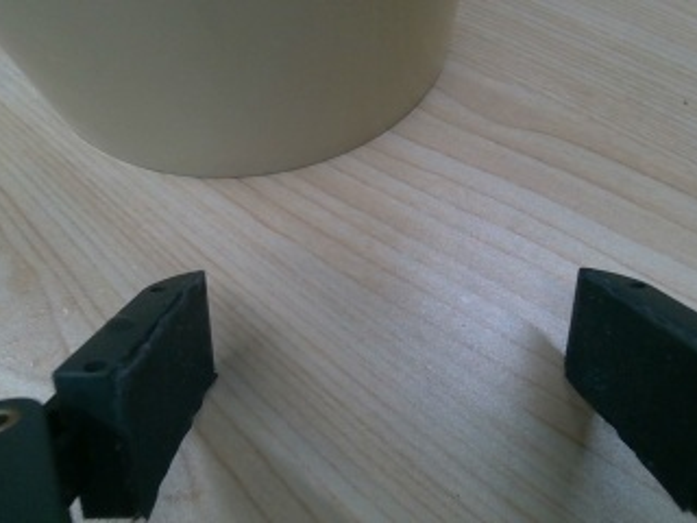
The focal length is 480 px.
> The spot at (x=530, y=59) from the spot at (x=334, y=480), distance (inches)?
5.3 inches
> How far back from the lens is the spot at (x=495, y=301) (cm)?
10.9 centimetres
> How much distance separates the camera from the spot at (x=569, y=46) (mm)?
153 millimetres
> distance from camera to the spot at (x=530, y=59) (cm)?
15.0 centimetres
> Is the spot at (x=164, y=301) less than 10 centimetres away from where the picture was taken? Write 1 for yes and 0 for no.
1
